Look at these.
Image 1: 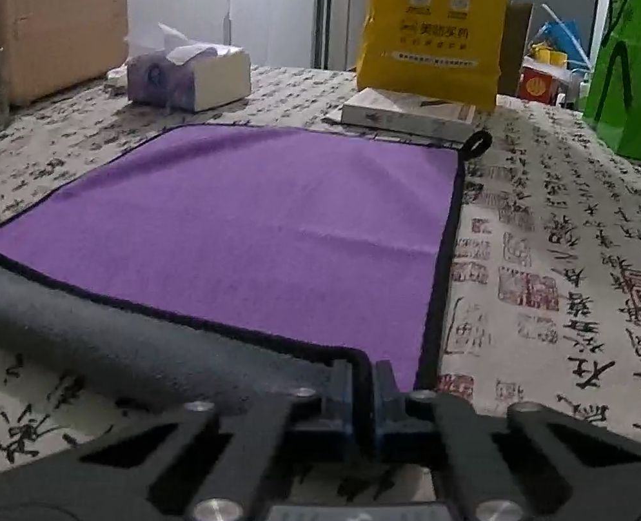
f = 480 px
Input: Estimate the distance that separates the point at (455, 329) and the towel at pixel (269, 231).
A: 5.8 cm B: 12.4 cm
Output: B
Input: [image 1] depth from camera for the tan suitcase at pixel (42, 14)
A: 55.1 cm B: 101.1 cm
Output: A
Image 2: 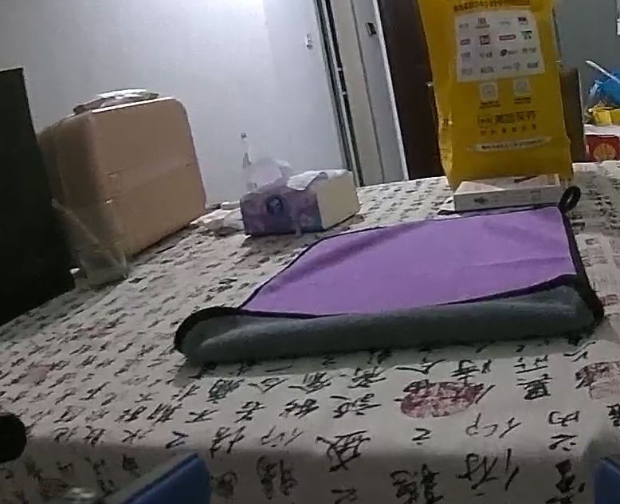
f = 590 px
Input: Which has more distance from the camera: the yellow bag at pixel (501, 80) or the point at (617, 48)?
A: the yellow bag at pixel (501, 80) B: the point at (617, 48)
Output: B
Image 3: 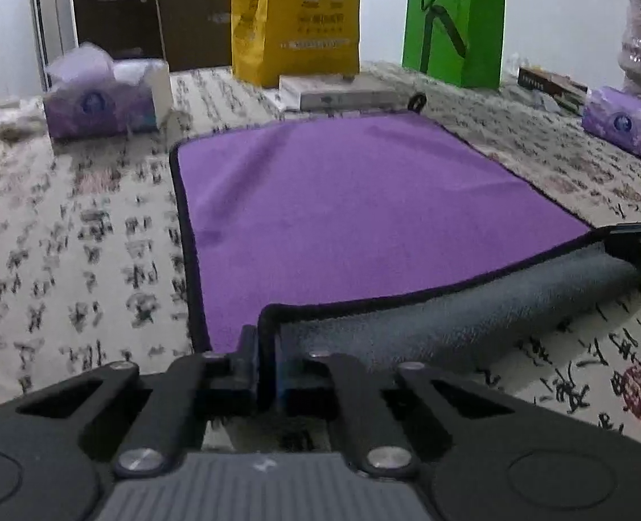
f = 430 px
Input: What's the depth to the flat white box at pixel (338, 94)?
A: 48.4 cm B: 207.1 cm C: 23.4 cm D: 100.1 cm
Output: A
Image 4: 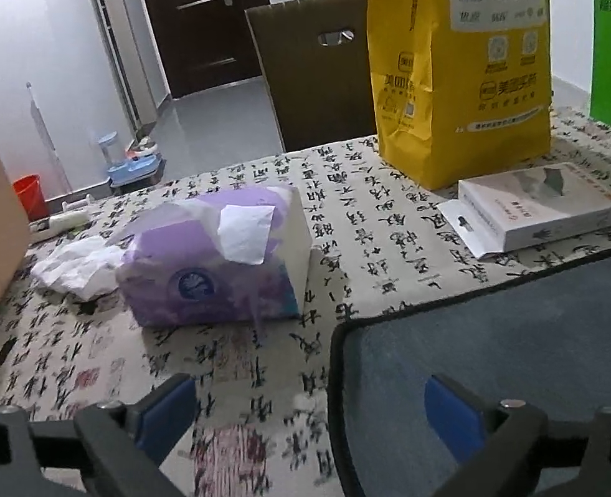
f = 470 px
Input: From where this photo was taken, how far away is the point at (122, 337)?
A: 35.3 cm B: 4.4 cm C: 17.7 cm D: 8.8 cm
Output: A
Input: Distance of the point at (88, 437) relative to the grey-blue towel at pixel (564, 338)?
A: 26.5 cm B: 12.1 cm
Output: A
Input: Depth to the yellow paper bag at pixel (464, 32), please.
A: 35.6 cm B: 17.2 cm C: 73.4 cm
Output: A
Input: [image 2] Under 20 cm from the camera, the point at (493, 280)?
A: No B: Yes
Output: A
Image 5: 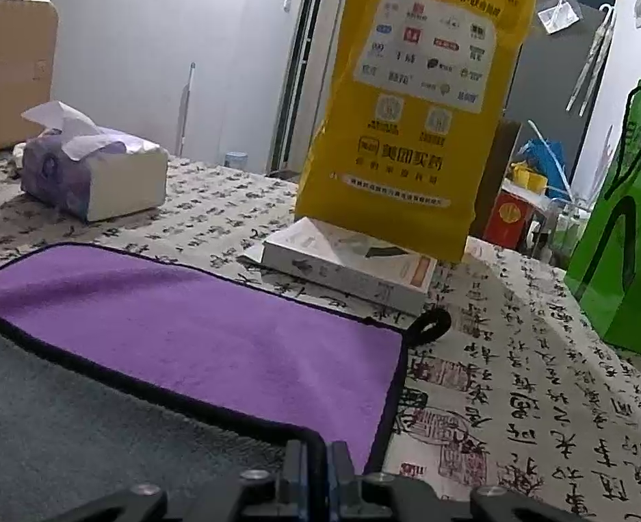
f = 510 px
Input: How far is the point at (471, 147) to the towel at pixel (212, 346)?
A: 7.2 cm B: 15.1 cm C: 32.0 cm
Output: C
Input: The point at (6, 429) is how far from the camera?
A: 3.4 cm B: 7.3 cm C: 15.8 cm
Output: C
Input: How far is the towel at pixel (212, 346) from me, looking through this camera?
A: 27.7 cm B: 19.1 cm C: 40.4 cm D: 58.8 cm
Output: A
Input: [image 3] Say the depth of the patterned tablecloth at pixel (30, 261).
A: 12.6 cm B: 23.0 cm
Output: B
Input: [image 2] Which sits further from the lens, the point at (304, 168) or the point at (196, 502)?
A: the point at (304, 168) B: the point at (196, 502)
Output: A
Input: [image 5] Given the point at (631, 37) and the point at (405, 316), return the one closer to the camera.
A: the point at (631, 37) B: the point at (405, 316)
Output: B
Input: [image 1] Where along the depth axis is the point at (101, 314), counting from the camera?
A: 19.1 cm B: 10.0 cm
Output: A
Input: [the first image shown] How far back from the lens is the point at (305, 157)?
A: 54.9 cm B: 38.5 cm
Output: B
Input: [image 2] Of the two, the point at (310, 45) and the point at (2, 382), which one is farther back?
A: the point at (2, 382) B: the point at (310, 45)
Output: B
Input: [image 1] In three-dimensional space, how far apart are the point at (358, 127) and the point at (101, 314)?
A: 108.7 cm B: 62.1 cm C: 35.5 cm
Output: C
